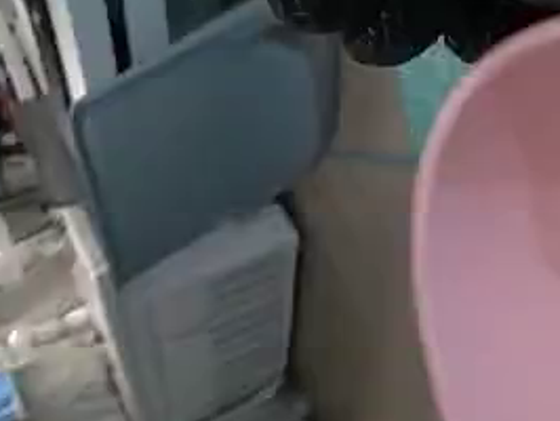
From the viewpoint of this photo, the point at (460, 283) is 0.216 m away.
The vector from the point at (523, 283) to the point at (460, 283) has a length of 0.018 m.
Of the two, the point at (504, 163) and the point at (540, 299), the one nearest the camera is the point at (504, 163).
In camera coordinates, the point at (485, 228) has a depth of 0.206 m.
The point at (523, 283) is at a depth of 0.218 m.
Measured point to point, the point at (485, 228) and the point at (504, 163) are 0.023 m apart.
